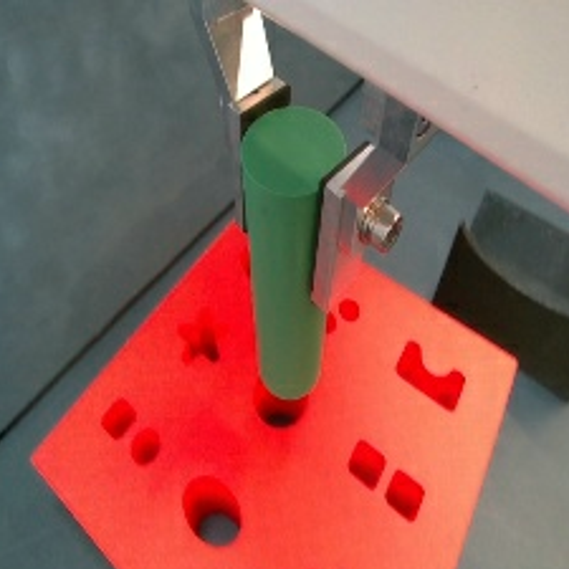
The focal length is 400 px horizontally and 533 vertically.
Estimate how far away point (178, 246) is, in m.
0.382
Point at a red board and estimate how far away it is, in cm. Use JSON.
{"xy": [362, 507], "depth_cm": 22.5}
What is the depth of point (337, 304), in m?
0.294
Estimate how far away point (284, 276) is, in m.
0.137
